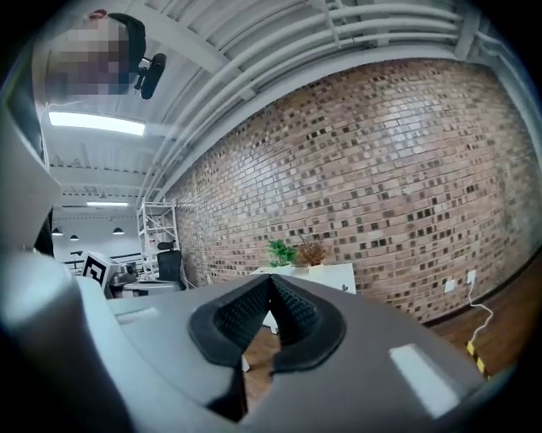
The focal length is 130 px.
From where this photo was taken, how far away is the point at x=246, y=160? Measure in cm. Tell me briefly. -> 124.4 cm, roughly.
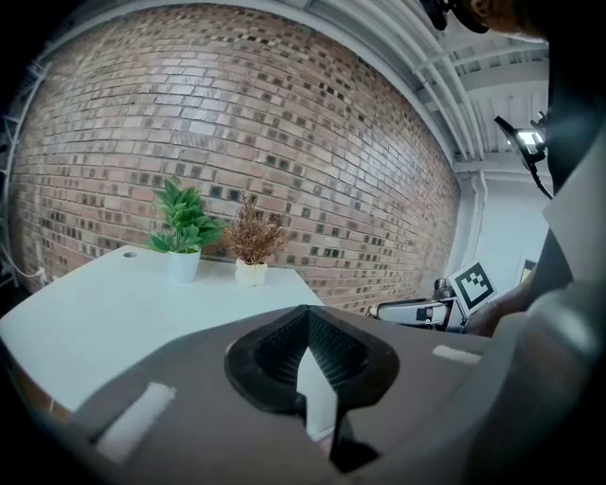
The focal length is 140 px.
From where this photo was taken, how far away is the point at x=338, y=242? Measure in cm. Tell me briefly. -> 78.9 cm, roughly.
